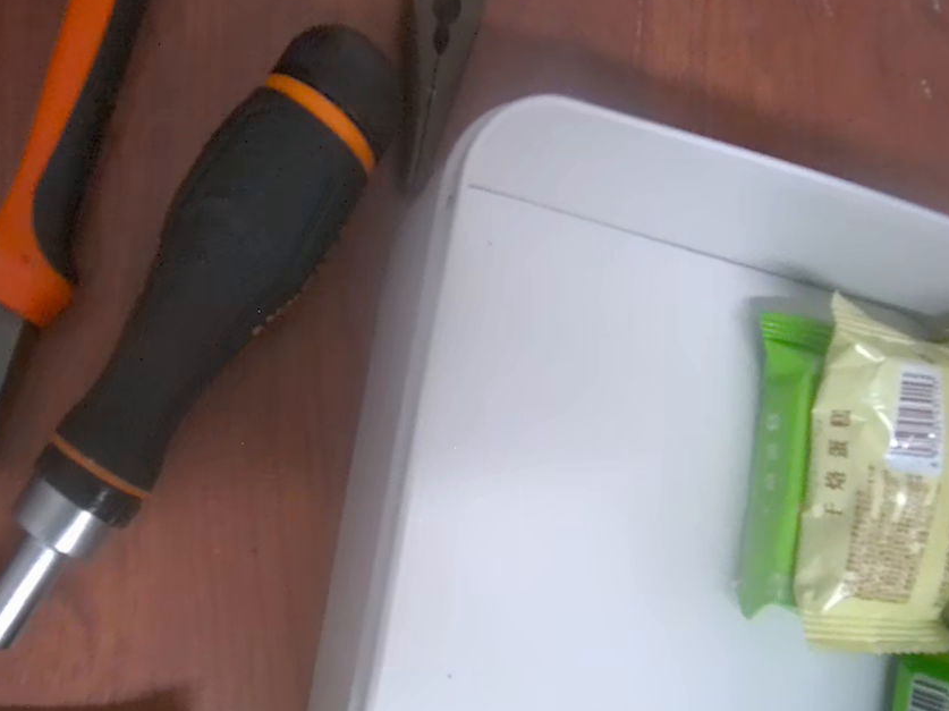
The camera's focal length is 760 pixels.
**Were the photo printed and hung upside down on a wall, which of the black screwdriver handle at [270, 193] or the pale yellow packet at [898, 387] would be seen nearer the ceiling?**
the pale yellow packet

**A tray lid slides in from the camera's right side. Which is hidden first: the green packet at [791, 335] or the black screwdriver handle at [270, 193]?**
the green packet

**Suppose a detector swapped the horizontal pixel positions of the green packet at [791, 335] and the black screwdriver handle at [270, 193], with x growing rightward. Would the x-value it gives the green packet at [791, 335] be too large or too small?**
too small

